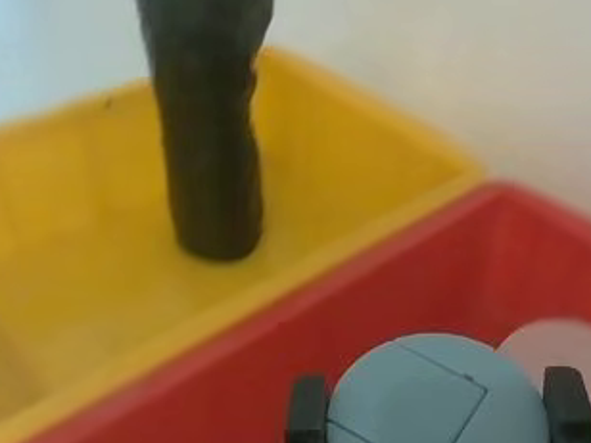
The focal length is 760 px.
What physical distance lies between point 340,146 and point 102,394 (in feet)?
0.686

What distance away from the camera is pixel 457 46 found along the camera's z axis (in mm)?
433

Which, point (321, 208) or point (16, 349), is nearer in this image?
point (16, 349)

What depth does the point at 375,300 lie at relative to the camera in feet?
1.021

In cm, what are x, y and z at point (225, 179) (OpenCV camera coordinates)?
(-3.2, -2.0, 36.8)

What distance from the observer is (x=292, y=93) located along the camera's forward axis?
17.04 inches

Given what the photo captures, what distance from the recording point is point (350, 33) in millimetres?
499

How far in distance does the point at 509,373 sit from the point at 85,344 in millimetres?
244

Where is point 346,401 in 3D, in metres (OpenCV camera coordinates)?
(0.011, 0.038, 0.161)

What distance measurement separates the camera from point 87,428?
0.242m

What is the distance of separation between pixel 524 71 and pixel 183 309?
0.219 m

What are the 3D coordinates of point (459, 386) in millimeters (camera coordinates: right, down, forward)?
(35, 36, 160)

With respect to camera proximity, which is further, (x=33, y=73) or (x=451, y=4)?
(x=33, y=73)

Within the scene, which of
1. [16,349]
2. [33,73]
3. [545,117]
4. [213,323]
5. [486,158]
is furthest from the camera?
[33,73]

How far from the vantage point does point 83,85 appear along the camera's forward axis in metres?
0.552

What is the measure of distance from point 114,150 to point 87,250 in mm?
54

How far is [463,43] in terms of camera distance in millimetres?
430

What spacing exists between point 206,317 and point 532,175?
9.16 inches

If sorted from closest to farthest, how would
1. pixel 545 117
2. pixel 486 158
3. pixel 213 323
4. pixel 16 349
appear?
pixel 213 323 < pixel 16 349 < pixel 545 117 < pixel 486 158

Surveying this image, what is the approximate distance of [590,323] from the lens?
1.062 feet

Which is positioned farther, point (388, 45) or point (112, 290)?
point (388, 45)

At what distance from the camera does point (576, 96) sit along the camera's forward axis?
0.384 m

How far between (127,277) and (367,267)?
14.5 centimetres
